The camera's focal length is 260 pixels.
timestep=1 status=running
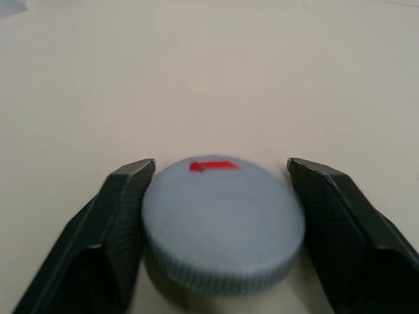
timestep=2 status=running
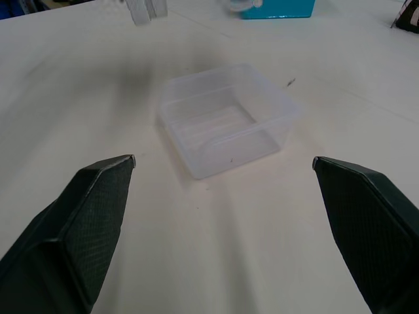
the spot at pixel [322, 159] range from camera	9.7 centimetres
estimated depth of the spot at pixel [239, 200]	22.2 centimetres
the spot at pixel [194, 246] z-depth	19.2 centimetres
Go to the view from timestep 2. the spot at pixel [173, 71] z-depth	38.2 centimetres
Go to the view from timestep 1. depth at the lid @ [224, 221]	6.9 centimetres
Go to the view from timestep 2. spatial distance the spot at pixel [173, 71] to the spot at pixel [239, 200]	24.1 centimetres
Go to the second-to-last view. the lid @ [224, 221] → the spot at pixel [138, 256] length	2.6 centimetres
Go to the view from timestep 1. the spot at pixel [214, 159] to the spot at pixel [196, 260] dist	4.0 centimetres
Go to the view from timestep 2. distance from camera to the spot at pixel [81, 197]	6.3 centimetres
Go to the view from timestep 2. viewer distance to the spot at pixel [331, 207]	8.7 centimetres
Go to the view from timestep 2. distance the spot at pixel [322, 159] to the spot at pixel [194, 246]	12.7 centimetres
